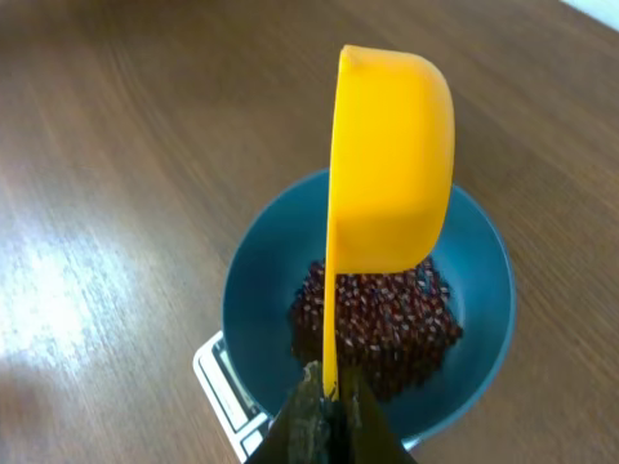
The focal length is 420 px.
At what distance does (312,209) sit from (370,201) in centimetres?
20.1

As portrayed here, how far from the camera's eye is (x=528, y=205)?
0.33 metres

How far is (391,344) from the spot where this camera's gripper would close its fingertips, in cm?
19.1

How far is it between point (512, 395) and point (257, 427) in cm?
18.3

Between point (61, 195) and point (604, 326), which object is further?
point (61, 195)

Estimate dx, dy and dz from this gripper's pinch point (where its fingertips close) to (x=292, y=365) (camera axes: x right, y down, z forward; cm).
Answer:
(-1.8, 5.6, 19.1)

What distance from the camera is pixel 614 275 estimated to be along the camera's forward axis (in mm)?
293

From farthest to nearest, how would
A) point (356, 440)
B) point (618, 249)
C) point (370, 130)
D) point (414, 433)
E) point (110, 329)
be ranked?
point (110, 329) > point (618, 249) > point (414, 433) > point (370, 130) > point (356, 440)

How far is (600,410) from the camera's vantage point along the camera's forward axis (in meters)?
0.26

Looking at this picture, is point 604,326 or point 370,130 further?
point 604,326

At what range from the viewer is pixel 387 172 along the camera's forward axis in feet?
0.31

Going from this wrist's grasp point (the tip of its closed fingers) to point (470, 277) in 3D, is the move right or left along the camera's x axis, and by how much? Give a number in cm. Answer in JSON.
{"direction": "right", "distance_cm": 9.8}

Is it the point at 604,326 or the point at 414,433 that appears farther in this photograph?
the point at 604,326

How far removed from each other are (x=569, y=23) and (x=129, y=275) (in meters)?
0.50

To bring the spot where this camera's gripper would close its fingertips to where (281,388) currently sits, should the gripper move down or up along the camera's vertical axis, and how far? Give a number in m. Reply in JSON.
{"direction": "down", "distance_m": 0.061}

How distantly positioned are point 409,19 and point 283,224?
0.32 m

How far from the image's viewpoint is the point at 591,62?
1.219 feet

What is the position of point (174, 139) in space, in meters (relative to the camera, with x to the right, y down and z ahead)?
(-0.150, -0.104, 0.481)

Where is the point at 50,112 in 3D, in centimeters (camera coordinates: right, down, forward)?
(-33.6, -15.6, 56.7)

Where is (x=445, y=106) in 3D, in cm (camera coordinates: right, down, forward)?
(3.3, -3.0, 9.8)

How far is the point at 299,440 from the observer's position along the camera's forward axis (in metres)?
0.06

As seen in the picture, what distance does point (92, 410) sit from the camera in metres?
0.37

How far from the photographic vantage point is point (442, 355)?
0.27 metres

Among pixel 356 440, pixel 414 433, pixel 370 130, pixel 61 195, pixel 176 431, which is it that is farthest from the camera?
pixel 61 195

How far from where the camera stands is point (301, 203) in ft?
0.95

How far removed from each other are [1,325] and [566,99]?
58.8cm

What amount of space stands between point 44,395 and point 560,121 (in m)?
0.52
